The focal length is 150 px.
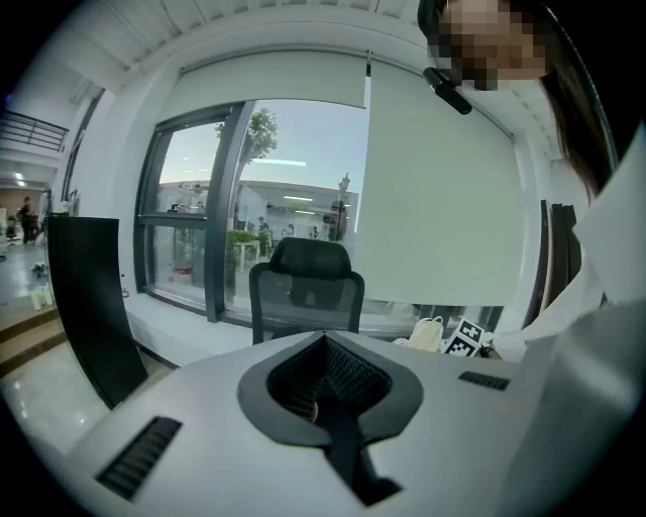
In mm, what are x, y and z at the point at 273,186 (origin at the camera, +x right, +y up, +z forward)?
(-293, 420, 832)

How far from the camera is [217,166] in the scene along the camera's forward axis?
2.525ft

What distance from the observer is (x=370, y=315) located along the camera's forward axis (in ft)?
3.737

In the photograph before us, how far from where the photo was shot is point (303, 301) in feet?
2.121

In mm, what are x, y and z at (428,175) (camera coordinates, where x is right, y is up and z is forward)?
(648, 502, 756)

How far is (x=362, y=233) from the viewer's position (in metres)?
0.802

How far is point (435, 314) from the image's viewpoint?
100.6cm

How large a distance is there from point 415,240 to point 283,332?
0.838 metres

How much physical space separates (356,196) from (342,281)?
0.478m

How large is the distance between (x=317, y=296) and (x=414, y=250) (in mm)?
612

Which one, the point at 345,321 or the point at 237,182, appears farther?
the point at 237,182

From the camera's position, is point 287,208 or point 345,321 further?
point 287,208

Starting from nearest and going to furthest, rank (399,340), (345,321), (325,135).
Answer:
(345,321) → (325,135) → (399,340)

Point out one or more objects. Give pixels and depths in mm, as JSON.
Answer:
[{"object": "chair", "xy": [306, 288], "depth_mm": 667}]

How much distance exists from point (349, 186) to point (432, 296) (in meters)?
0.857

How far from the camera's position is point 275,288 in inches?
25.09

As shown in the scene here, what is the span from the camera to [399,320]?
114.0 centimetres

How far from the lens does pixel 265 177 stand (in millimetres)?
823
